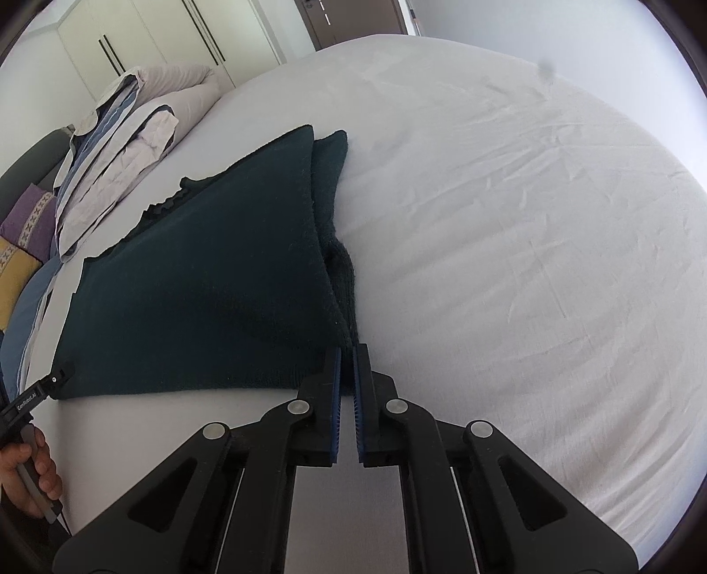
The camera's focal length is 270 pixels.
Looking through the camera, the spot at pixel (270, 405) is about 13.3 cm away.
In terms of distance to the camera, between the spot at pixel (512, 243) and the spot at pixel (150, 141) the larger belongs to the spot at pixel (150, 141).
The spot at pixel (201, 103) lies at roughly 70.4 cm from the camera.
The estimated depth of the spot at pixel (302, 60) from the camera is 77.7 cm.
